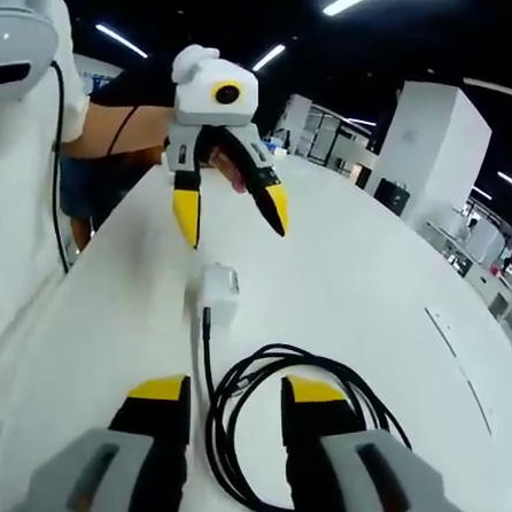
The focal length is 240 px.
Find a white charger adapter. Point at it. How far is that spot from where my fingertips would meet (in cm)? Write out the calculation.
Where the fingertips would meet: at (255, 373), depth ≈ 12.8 cm
White charger adapter: at (219, 281), depth ≈ 22.1 cm
Forward = object depth - fingertip depth = 22.1 - 12.8 = 9.3 cm
Right of the fingertips ≈ -2.5 cm
Down from the fingertips ≈ -4.9 cm
Straight-line distance = √(forward² + right² + down²) = √(9.3² + (-2.5)² + (-4.9)²) = 10.8 cm
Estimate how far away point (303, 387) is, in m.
0.10
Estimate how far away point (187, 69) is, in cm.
15.1
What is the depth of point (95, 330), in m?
0.18
